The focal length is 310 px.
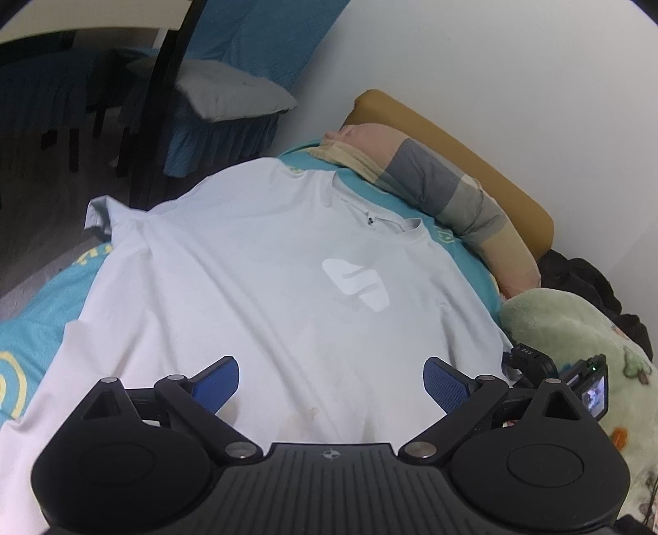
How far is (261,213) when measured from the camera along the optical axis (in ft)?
1.19

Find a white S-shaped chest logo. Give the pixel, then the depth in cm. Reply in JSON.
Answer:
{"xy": [357, 284], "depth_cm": 34.4}

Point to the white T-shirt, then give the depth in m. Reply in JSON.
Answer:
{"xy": [288, 280], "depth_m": 0.297}

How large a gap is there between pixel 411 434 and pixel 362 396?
0.06 metres

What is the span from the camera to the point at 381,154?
0.62 metres

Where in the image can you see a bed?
(37, 296)

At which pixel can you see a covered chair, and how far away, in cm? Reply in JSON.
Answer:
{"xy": [218, 143], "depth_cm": 74.8}

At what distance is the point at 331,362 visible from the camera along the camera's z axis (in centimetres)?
24.4

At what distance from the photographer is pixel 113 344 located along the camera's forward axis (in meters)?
0.17

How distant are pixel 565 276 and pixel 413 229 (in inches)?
19.28

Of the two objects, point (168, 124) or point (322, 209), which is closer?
point (322, 209)

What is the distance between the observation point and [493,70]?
29.19 inches

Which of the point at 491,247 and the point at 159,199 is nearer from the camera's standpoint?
the point at 491,247

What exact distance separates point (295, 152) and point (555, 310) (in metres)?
0.59

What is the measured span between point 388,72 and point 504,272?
2.566ft

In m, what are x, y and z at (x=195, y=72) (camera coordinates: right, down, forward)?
(-0.345, -0.535, 0.573)

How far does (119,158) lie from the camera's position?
2.600 feet

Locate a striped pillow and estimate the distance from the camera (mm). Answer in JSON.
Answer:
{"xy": [448, 194], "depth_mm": 638}

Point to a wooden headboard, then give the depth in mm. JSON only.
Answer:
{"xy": [485, 165], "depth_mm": 872}

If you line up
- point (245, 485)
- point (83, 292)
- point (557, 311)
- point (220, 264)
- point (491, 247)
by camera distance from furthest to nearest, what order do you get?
point (491, 247) > point (557, 311) > point (220, 264) > point (83, 292) > point (245, 485)

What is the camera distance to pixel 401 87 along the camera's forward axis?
34.90 inches

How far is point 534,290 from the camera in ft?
1.42

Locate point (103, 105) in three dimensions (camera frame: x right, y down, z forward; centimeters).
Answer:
(-95.6, -74.7, 82.5)
